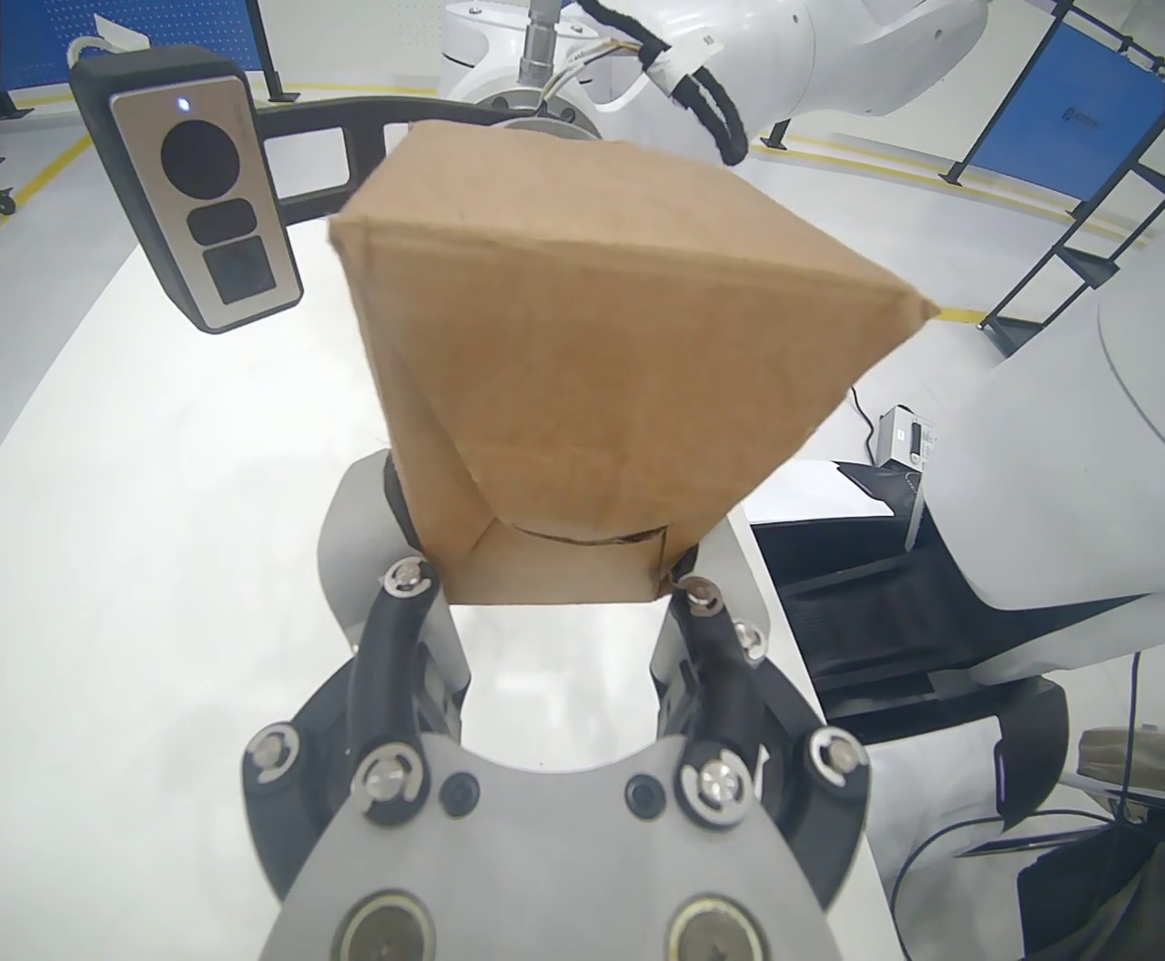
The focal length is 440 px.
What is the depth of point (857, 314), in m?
0.055
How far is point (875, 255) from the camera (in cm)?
202.3
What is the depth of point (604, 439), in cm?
7.0
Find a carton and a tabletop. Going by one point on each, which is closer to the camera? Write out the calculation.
Carton: at (592, 364), depth ≈ 6.0 cm
Tabletop: at (156, 565), depth ≈ 27.4 cm
Depths: 6.0 < 27.4
Closer: carton
